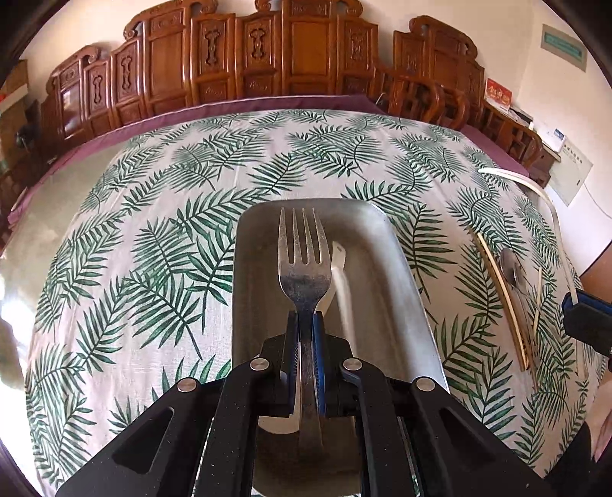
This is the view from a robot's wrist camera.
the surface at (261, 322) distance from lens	180 mm
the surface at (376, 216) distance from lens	193 mm
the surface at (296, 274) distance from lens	122 mm
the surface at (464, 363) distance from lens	164 mm
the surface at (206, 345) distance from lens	168 mm
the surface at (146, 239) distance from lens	227 mm
